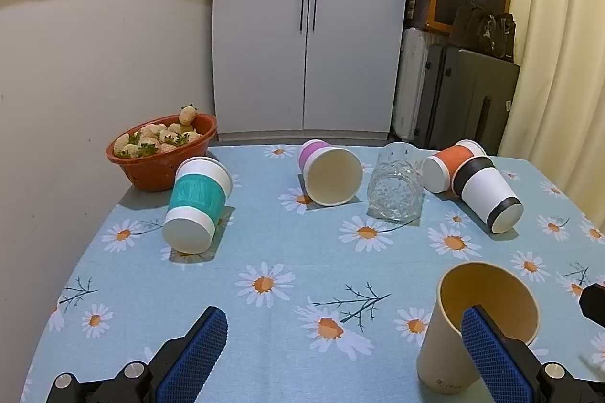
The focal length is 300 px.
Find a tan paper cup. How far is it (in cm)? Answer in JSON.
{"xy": [445, 354], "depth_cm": 15.9}
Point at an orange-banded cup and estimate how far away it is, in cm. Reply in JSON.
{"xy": [450, 166], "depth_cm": 39.2}
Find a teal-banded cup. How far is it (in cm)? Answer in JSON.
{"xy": [197, 204], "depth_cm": 26.8}
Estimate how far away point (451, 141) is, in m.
1.21
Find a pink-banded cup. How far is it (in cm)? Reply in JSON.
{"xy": [331, 178], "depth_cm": 35.8}
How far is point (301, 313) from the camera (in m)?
0.24
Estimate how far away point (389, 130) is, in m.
1.70
